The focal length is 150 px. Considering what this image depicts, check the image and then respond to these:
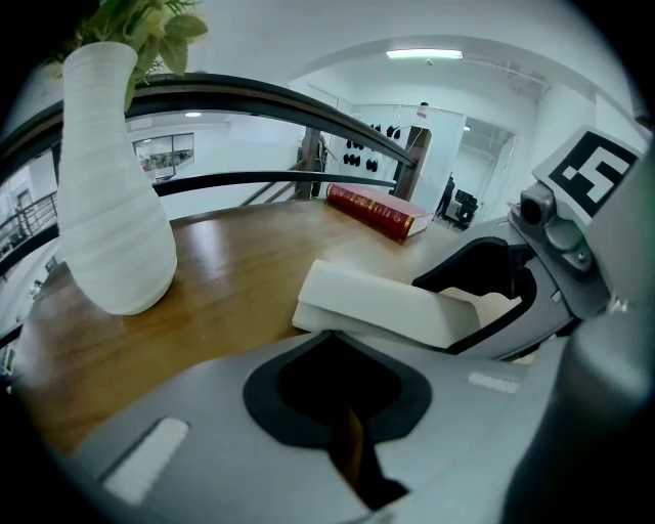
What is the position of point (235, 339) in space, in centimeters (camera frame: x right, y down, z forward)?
(-6.8, 5.8, 9.5)

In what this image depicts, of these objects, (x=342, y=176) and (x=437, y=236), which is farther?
(x=342, y=176)

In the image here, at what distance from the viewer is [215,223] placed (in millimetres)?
221

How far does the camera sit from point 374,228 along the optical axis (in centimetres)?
32.0

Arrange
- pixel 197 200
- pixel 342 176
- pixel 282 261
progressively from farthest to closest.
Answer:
pixel 197 200 → pixel 342 176 → pixel 282 261

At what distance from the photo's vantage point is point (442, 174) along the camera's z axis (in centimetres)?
230.5

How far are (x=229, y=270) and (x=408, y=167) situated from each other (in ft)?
4.42

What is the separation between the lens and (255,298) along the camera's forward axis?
0.420ft

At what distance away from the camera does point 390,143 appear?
64.8cm

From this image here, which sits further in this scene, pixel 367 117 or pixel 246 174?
pixel 367 117

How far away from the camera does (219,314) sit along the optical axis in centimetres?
10.6

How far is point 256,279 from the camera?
0.15 metres

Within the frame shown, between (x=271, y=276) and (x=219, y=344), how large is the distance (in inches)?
3.16

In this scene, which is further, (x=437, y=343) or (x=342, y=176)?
(x=342, y=176)

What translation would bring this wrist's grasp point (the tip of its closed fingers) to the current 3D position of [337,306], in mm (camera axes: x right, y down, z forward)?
(-3, -17, 7)

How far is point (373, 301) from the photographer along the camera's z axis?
121 mm

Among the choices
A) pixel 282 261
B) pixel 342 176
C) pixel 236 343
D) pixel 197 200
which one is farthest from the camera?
pixel 197 200

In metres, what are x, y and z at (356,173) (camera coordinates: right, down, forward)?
(0.634, -2.071, 3.434)

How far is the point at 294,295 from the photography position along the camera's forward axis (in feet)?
0.46

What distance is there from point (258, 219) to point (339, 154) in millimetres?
4018

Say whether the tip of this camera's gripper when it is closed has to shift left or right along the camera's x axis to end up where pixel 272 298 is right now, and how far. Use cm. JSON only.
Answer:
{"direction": "left", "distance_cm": 6.0}

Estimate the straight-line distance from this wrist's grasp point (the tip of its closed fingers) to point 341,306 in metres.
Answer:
0.02

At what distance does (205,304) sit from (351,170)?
13.400ft

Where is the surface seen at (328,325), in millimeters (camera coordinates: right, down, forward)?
(-2, 53, 115)

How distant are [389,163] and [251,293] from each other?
3669mm

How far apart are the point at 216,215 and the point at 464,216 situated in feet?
17.73
